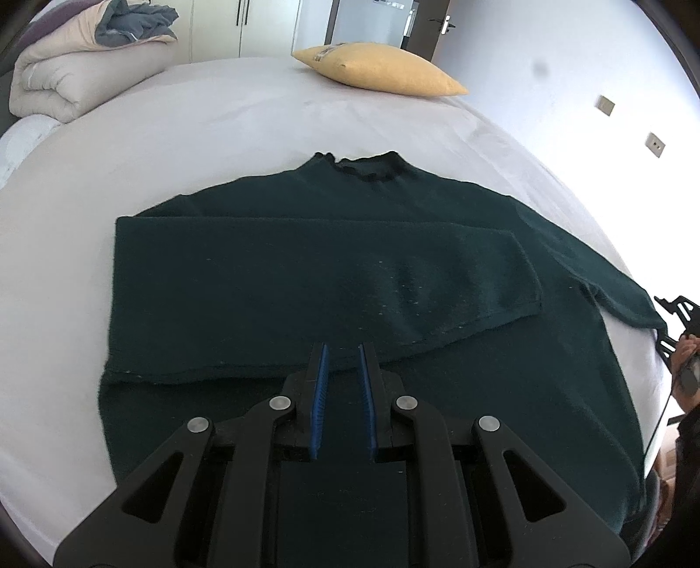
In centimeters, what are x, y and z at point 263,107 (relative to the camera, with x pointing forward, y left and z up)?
(41.9, 15.2, 33.1)

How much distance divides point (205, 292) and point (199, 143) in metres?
0.279

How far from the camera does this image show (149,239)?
0.590 ft

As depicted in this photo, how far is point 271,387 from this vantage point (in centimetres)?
14.6

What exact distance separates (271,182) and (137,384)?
21.8 cm

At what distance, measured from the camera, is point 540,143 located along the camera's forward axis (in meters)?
1.245

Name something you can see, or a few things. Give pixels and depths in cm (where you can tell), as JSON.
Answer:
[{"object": "yellow pillow", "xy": [381, 70], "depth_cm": 50.3}, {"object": "white bed", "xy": [184, 131], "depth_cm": 33.4}, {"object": "folded duvet", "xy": [79, 61]}, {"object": "dark green sweater", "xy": [333, 271], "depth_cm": 19.3}]

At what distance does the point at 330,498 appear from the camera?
0.357ft

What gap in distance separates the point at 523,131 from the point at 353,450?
2.057 m

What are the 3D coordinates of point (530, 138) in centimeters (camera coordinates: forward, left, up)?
(130.2, -126.2, 96.7)

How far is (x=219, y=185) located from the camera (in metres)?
0.238

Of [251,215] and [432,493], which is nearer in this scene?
[432,493]

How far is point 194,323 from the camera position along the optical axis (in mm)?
152

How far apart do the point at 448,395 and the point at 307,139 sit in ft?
1.186

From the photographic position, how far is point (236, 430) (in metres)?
0.069

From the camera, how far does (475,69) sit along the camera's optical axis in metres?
1.462

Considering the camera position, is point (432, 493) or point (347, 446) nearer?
point (432, 493)

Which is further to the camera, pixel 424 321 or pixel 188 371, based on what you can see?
pixel 424 321
